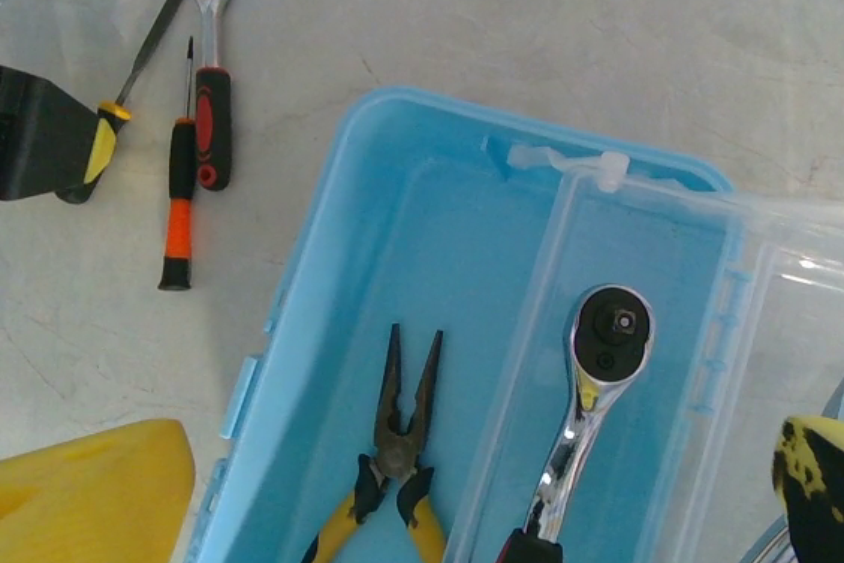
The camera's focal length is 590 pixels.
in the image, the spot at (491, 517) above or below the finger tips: below
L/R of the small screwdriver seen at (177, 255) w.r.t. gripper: left
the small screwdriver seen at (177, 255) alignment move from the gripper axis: left: 16 centimeters / down: 8 centimeters
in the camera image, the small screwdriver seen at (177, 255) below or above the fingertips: above
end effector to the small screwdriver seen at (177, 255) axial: 20 centimeters
